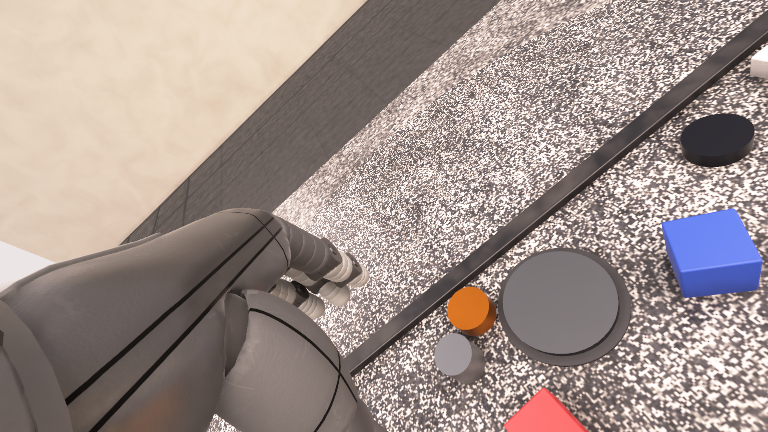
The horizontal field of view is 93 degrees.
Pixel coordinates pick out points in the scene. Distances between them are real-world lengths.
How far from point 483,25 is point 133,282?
2.888 feet

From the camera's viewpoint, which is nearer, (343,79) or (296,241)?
(296,241)

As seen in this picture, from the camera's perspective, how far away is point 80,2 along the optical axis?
3577 millimetres

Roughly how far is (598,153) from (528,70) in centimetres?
24.7

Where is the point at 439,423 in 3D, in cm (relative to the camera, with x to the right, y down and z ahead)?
(6.0, 22.4, 39.6)

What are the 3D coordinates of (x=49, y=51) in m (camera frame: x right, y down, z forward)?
(-3.372, -1.658, 3.695)

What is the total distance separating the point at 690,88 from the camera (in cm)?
42.2

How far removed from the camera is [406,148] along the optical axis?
0.709 metres

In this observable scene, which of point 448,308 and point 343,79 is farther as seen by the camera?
point 343,79

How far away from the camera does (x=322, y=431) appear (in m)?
0.076

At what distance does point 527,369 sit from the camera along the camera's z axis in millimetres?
374

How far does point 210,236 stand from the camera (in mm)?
83

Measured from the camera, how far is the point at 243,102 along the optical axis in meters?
4.583

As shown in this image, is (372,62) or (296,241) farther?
(372,62)

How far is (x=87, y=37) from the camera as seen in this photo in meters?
3.736

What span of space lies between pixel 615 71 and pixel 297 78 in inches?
170.96

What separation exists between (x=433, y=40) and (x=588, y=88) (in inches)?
102.90

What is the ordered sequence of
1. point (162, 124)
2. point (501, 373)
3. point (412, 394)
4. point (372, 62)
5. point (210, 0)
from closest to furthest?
1. point (501, 373)
2. point (412, 394)
3. point (372, 62)
4. point (210, 0)
5. point (162, 124)

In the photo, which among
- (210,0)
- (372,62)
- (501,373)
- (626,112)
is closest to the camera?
(501,373)

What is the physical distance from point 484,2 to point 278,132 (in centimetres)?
222.9

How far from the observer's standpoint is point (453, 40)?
8.759ft

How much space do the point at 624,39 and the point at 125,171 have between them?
5.374m

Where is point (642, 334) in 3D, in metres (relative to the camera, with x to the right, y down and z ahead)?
(0.235, 0.108, 0.334)
